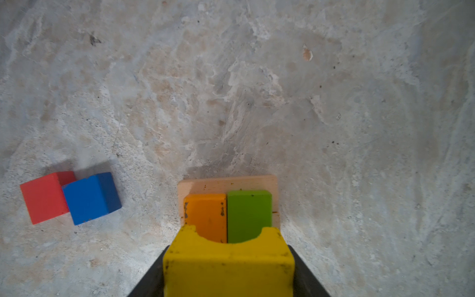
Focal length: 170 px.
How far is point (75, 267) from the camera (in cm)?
14.2
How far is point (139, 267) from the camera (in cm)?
14.1
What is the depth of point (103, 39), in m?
0.14
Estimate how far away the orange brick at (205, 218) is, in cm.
11.3
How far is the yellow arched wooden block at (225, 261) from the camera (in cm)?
7.4
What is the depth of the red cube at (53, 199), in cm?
12.4
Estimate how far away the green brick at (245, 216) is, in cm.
11.2
